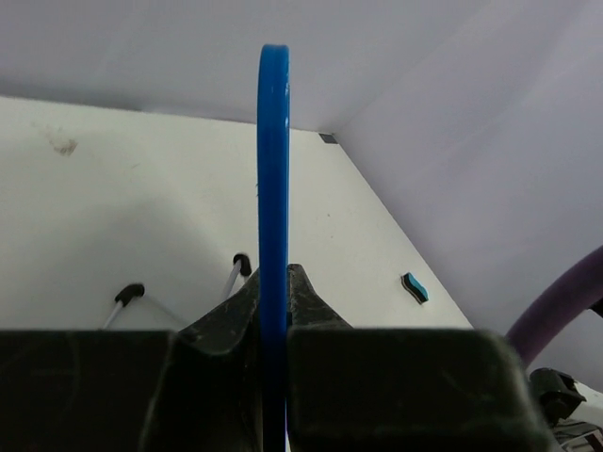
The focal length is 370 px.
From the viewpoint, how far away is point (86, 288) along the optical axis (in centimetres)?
28.0

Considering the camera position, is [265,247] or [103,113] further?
[103,113]

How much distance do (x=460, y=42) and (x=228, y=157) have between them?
0.751m

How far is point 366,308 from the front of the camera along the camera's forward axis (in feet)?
2.003

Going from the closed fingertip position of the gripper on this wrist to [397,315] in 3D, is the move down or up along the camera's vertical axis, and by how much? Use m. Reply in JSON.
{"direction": "down", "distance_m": 0.144}

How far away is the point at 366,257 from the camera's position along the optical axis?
2.408ft

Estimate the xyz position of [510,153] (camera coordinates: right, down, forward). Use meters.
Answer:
(0.555, -0.197, 0.943)

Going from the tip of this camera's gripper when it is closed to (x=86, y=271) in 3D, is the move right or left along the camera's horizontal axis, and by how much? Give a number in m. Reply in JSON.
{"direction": "left", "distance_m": 0.158}

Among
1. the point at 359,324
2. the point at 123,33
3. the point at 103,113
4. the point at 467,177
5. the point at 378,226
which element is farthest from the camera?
the point at 467,177

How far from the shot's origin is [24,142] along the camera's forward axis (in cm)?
31.1

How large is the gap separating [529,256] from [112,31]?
1.045 metres

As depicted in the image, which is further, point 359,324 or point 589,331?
point 589,331

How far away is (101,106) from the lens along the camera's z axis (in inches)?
16.78

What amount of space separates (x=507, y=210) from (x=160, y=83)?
904 millimetres

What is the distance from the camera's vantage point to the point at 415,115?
40.18 inches

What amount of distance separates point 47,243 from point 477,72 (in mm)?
1019

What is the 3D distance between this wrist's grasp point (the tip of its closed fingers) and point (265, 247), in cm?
7.2

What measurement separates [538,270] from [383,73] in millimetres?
655

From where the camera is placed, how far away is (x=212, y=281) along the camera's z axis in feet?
1.263

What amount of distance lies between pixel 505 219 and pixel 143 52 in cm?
94.6

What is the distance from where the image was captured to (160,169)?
0.425 metres

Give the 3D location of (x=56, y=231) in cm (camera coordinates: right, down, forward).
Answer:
(-18.7, 0.1, 28.8)

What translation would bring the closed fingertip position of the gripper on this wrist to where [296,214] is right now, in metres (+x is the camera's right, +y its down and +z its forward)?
(0.008, -0.042, 0.465)

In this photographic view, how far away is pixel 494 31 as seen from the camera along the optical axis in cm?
90.5

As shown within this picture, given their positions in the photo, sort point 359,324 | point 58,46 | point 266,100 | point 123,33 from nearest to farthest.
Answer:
point 266,100
point 58,46
point 123,33
point 359,324

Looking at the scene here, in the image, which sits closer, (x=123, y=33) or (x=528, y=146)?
(x=123, y=33)

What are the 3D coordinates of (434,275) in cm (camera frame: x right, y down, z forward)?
(39.4, 12.9, 103.5)
